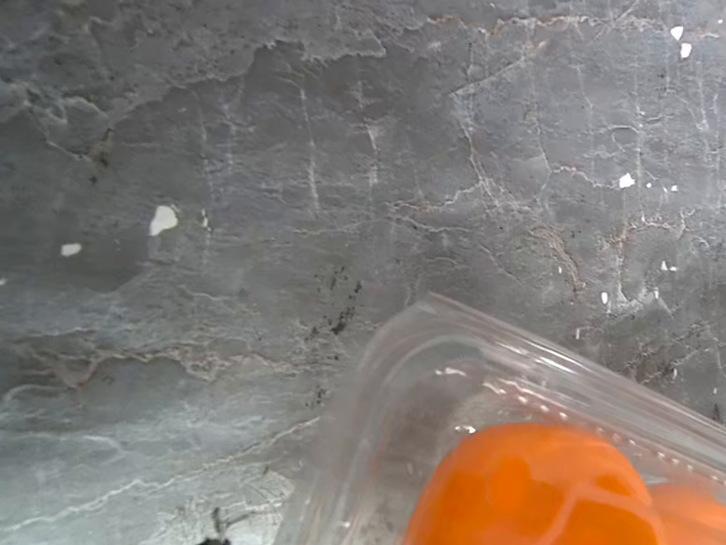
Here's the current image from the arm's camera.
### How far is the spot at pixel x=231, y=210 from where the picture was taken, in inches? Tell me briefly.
The spot at pixel x=231, y=210 sits 5.3 inches from the camera.

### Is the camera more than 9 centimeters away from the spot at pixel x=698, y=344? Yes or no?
Yes.

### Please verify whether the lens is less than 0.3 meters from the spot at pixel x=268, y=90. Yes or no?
Yes.

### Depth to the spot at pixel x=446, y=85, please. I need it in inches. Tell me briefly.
The spot at pixel x=446, y=85 lies at roughly 5.8 inches from the camera.

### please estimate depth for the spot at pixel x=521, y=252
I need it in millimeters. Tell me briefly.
The spot at pixel x=521, y=252 has a depth from the camera of 163 millimeters.

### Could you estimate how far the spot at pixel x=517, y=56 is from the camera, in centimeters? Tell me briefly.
Seen from the camera, the spot at pixel x=517, y=56 lies at a depth of 15.2 centimeters.

